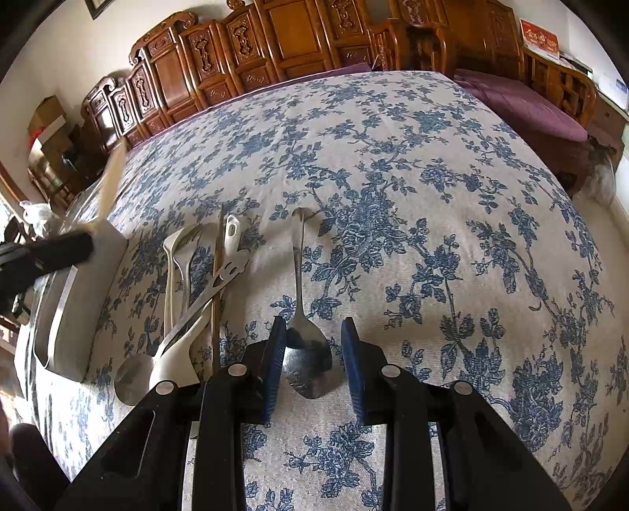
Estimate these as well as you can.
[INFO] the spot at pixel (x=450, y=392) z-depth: 62 mm
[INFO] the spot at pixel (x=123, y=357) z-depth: 161 mm
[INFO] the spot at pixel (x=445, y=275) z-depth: 137 mm
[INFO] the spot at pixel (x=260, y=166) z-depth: 254 mm
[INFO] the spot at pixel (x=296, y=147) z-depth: 259 mm
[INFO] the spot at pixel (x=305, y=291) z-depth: 156 mm
